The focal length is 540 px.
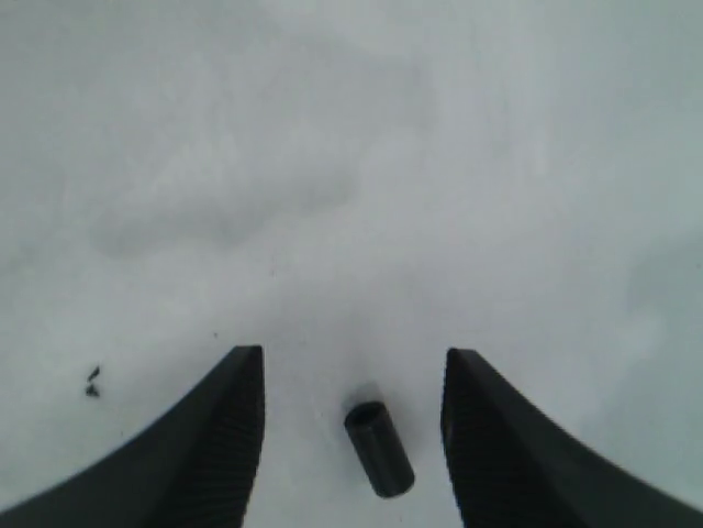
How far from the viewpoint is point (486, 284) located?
0.785ft

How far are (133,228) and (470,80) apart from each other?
14.6 centimetres

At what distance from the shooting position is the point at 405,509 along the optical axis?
231 millimetres

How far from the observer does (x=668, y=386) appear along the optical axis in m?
0.295

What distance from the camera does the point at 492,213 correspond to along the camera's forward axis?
23.8 cm

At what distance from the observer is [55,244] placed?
0.554 feet

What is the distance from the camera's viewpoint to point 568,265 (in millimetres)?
258

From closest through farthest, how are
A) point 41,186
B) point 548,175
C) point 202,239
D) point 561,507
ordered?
point 561,507 < point 41,186 < point 202,239 < point 548,175

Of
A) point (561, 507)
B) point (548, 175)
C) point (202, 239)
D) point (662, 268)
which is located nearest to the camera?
point (561, 507)

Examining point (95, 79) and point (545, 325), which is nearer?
point (95, 79)

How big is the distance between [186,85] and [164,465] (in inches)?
5.50

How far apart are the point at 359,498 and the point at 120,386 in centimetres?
10.6

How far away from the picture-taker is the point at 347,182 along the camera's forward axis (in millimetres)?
208

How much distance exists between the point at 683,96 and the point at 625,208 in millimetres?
70

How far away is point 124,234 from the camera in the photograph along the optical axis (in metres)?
0.177

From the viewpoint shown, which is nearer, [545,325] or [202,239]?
[202,239]

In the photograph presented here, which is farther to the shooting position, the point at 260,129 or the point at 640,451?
the point at 640,451

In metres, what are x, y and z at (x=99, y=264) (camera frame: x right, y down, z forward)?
(-0.081, 0.008, 0.174)

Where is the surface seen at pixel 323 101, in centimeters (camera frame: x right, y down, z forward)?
(-1.1, -5.2, 20.2)

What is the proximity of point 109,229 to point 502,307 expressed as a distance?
6.47 inches

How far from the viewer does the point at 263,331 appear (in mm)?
199

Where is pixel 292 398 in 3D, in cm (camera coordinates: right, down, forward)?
(-2.2, 6.0, 20.6)
